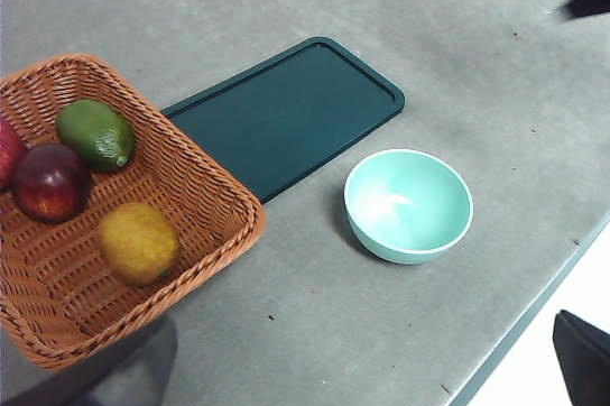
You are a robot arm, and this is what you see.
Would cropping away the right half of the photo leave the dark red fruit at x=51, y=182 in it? yes
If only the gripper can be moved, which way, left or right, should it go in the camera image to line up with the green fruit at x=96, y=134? left
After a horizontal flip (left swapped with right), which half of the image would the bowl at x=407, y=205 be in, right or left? left
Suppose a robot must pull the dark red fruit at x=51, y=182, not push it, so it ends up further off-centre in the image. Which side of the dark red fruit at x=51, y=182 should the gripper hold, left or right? left
